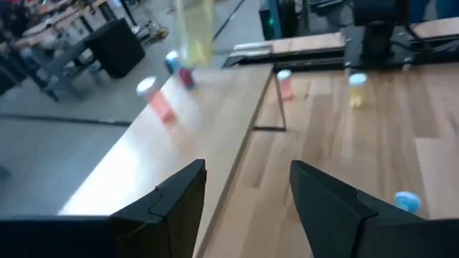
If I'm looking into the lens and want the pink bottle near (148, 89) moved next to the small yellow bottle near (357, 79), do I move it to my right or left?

left

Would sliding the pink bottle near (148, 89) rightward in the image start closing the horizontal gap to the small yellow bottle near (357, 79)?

yes

